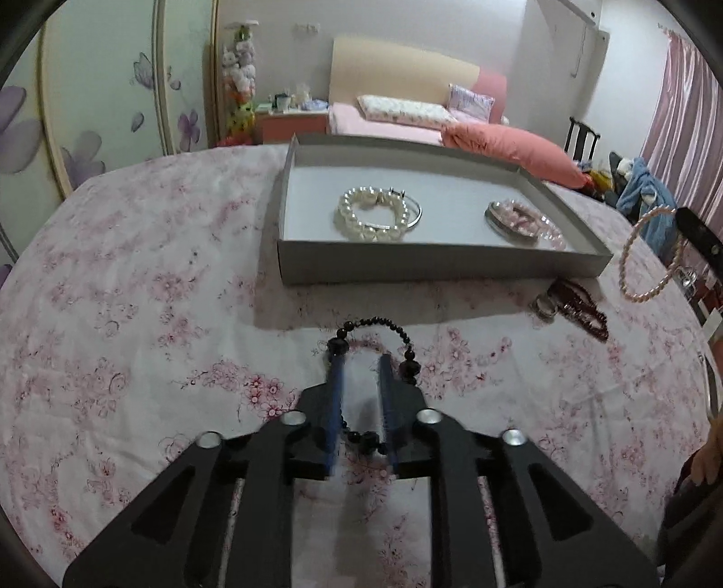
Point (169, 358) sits 5 inches from the camera.
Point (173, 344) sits 5 inches from the camera.
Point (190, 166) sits 11 inches from the camera.
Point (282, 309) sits 6 inches from the camera.
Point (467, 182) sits 13 inches from the camera.
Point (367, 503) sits 4 inches from the camera.
